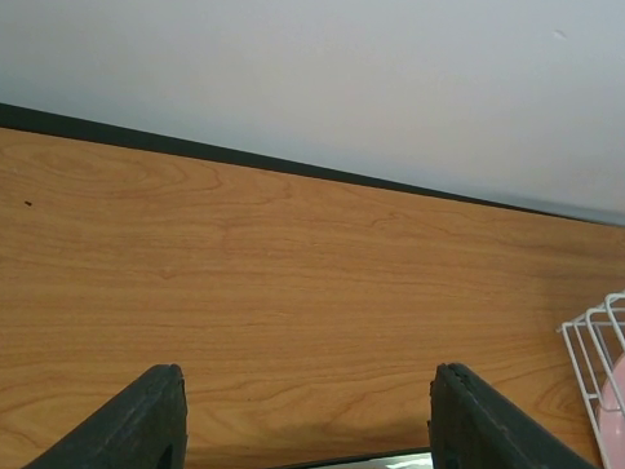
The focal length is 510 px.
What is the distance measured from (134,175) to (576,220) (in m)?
0.50

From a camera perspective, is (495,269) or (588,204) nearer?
(495,269)

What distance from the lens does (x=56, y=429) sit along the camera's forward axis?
0.956 ft

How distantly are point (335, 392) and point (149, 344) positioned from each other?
5.35 inches

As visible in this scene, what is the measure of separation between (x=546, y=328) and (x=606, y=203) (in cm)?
18.5

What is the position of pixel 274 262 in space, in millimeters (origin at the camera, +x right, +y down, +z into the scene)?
(-30, 22, 398)

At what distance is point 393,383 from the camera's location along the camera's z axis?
393 mm

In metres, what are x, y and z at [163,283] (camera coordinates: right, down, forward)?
(-0.105, 0.034, 0.355)

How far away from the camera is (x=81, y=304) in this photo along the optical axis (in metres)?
0.33

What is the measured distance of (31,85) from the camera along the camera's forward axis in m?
0.37

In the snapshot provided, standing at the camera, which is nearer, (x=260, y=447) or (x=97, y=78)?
(x=260, y=447)

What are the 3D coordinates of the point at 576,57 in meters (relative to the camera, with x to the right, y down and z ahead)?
(0.192, -0.129, 0.365)

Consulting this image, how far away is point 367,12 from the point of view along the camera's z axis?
0.32 m

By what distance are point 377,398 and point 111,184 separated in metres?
0.26

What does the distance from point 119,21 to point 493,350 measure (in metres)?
0.39

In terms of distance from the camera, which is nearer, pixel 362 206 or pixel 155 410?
pixel 155 410

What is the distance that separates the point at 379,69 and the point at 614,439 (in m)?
0.36

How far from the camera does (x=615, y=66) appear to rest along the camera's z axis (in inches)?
14.76

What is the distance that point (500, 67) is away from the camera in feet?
1.22

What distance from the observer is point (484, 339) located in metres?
0.45

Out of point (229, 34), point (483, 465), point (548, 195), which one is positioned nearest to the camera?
point (483, 465)

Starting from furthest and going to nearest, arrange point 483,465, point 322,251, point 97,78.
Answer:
point 322,251, point 97,78, point 483,465

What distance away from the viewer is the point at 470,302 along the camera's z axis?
0.46m
